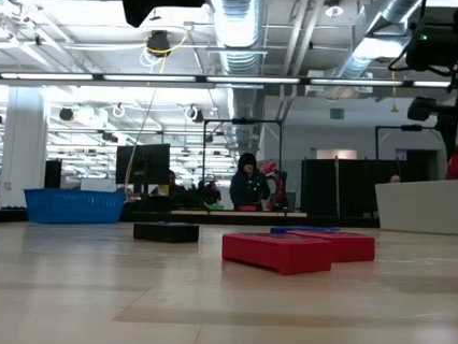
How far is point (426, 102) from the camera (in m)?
0.559
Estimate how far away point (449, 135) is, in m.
0.547
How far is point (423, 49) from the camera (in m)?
0.510
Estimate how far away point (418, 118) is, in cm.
55.6
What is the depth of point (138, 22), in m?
0.441
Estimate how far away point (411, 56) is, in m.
0.526
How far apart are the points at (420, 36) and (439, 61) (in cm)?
4.6
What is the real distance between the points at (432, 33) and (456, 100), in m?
0.106
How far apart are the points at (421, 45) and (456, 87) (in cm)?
11.4
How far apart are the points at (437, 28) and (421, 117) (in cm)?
13.0
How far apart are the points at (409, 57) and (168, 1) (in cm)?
36.1
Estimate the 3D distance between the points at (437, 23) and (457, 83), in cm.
10.9
